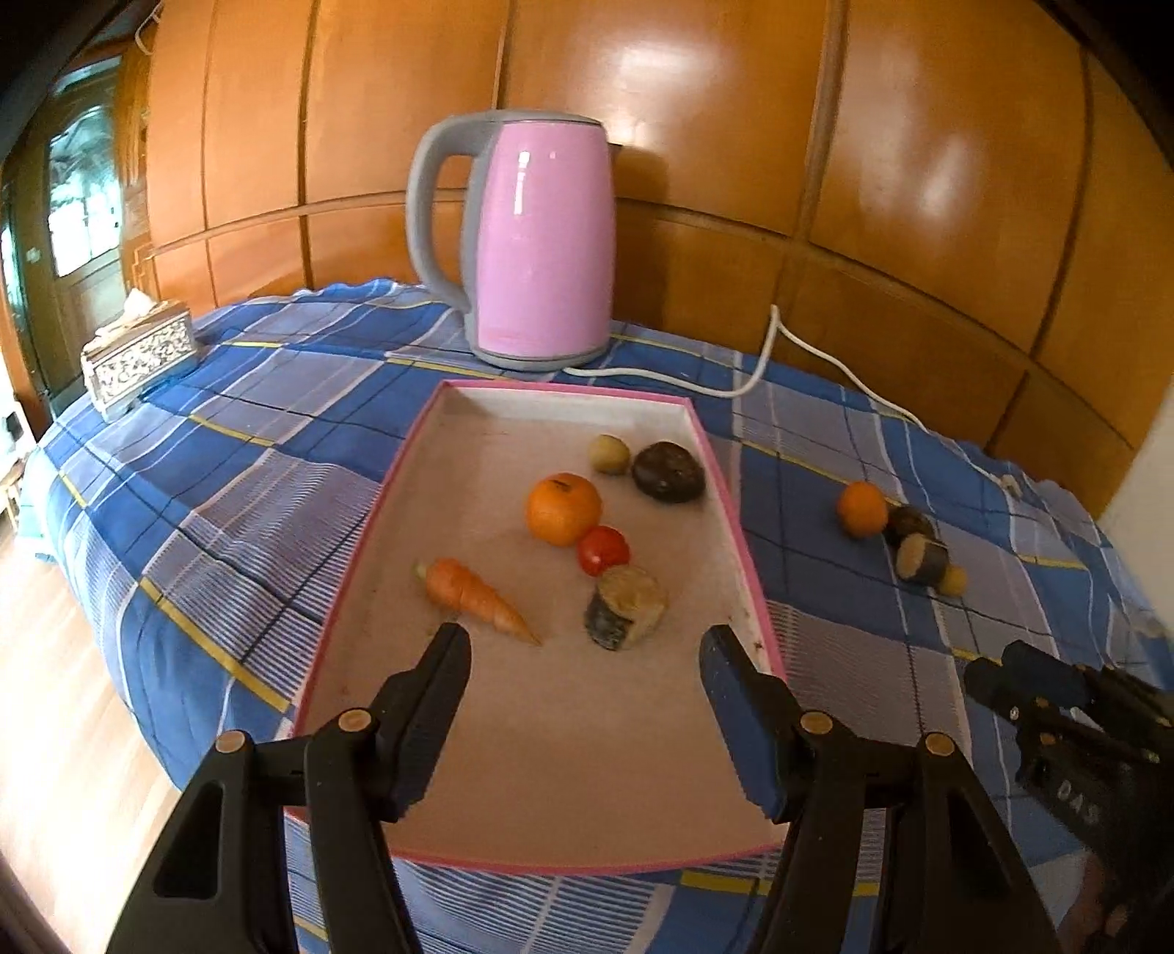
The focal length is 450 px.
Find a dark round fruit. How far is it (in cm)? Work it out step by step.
Position in the image: (666, 472)
Endpoints: (643, 449), (693, 499)
Apparent size = √((693 − 643)² + (499 − 449)²) = 71 px
Actual size ≈ 4.5 cm
Distance = focal length × actual size ÷ apparent size = 450 × 4.5 ÷ 71 = 28.5 cm
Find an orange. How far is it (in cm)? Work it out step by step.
Position in the image: (564, 505)
Endpoints: (528, 497), (598, 521)
Apparent size = √((598 − 528)² + (521 − 497)²) = 74 px
Actual size ≈ 3.8 cm
Distance = focal length × actual size ÷ apparent size = 450 × 3.8 ÷ 74 = 23.1 cm
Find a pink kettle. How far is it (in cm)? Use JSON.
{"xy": [540, 203], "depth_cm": 30.8}
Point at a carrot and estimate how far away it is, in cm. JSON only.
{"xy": [450, 584], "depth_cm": 20.5}
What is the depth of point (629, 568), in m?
0.208
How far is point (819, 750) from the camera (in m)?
0.065
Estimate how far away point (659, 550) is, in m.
0.252
